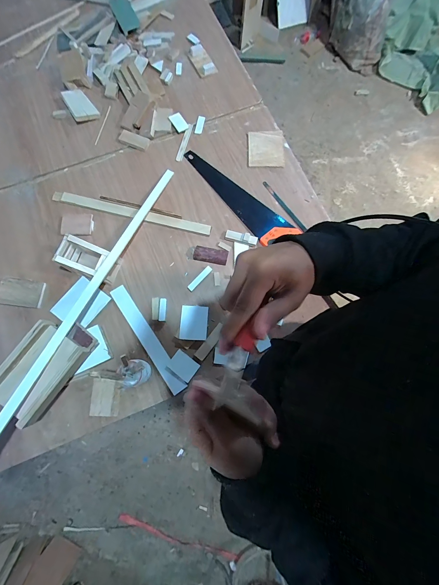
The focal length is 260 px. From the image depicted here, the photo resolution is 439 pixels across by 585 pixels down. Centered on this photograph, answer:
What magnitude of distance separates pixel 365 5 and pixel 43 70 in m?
1.966

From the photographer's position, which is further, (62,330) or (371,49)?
(371,49)

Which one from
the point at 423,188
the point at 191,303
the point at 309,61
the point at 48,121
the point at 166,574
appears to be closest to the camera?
the point at 191,303

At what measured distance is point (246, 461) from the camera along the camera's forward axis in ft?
0.749

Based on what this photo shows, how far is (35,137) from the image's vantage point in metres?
0.879

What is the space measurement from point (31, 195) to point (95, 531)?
4.938ft

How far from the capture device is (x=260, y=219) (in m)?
0.791

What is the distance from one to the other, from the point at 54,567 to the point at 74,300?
52.12 inches

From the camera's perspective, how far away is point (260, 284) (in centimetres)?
24.3

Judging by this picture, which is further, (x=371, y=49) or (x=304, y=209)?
(x=371, y=49)

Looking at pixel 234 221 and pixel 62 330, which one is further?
pixel 234 221

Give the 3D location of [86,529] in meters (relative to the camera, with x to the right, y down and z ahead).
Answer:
(-0.635, 1.131, 1.226)

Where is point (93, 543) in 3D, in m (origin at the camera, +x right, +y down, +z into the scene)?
(-0.595, 1.179, 1.208)

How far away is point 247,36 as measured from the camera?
77.69 inches

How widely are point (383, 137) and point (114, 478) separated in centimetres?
260.6

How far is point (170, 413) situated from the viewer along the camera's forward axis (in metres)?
1.360

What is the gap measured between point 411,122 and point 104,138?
2.029m

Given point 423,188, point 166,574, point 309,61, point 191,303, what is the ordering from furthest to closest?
1. point 309,61
2. point 423,188
3. point 166,574
4. point 191,303

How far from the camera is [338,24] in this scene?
1.751 m

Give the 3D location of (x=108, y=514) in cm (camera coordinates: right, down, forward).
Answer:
(-54.2, 108.0, 125.2)

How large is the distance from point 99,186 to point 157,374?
0.610m

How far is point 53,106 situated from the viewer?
2.944 feet

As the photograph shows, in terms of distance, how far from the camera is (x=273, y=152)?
2.760 feet
